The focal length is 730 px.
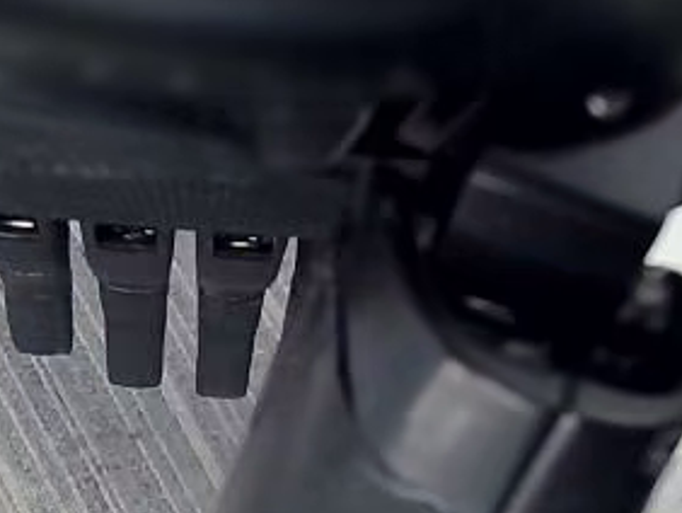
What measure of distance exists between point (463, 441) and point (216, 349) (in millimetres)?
96

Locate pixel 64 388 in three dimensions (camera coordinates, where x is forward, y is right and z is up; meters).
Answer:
(0.522, -0.207, -0.096)

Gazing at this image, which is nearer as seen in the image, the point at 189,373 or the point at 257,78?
the point at 257,78

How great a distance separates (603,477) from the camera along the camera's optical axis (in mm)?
50

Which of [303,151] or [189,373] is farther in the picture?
[189,373]

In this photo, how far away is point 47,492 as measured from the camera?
48.5cm

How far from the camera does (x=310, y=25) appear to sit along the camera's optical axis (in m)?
0.049

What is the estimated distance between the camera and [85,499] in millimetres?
489

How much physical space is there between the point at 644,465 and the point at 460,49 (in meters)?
0.030

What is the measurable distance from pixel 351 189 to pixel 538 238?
1.4 cm

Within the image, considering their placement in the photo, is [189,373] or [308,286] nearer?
[308,286]

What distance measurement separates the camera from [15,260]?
0.392ft

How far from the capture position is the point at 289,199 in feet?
0.210

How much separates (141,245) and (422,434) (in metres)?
0.076

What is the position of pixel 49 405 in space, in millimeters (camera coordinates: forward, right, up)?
(514, -216, -108)

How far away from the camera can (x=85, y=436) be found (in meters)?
0.509

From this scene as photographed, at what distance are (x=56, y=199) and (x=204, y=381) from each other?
8.3 cm

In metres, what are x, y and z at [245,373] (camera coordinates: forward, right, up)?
(0.147, -0.020, -0.024)

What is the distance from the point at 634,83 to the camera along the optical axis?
5.2cm

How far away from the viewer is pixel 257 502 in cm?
6.2
